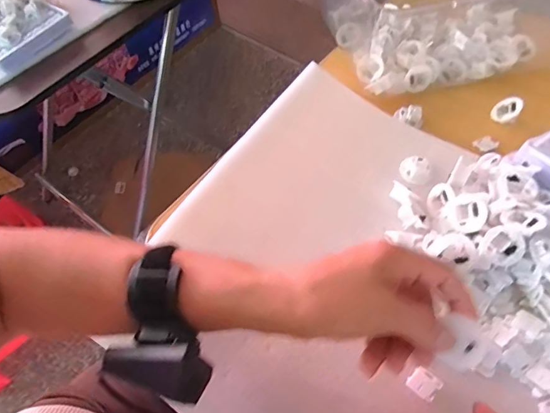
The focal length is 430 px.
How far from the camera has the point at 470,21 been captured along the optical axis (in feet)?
1.873

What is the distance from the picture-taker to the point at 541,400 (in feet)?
1.097

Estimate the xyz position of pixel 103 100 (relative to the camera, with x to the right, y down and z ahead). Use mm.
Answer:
(-613, -378, 1469)

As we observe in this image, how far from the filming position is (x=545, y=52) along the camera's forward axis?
524 millimetres

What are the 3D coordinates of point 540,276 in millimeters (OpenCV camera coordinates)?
(215, 56, 361)

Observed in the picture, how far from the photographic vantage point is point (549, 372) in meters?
0.340

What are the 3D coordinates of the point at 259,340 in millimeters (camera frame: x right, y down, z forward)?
(-15, 112, 363)

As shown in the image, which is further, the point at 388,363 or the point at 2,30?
the point at 2,30

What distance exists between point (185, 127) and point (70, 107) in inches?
15.14

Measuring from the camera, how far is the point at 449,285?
0.930 feet

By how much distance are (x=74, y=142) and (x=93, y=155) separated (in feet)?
0.344

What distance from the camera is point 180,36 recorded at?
1.540 metres

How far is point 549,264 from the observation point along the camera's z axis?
1.169 feet

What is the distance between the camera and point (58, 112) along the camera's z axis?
1.311 meters

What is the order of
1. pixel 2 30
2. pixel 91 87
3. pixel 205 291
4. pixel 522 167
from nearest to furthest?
pixel 205 291 → pixel 522 167 → pixel 2 30 → pixel 91 87

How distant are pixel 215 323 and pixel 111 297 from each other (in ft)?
0.271

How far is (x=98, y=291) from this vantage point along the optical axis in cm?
29.6

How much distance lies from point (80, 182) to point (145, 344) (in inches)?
47.20

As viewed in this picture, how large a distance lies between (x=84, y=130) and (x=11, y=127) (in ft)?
0.804

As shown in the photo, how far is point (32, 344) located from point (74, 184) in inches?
19.72

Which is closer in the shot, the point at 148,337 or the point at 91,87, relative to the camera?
the point at 148,337

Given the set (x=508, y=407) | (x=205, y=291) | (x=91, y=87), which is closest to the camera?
(x=205, y=291)
